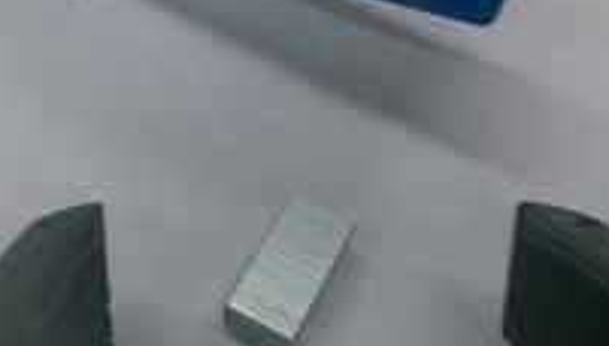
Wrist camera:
1. Which lies at the greater depth: the spot at (59,223) or the spot at (228,141)?
The spot at (228,141).
2. Guess how far the spot at (446,301) is from the lens. (in mm)
About 115 mm.
3. Which is the closer of the two, the spot at (1,262) or the spot at (80,62)?
The spot at (1,262).
4. What's the distance to the spot at (277,31) from the camera position (mm)?
About 148 mm.
5. quick q: the spot at (171,59) under 200 mm from the cam? Return a boolean.
True
6. How long would a straight line from the spot at (277,31) to the spot at (1,262) be (mm)?
About 91 mm.
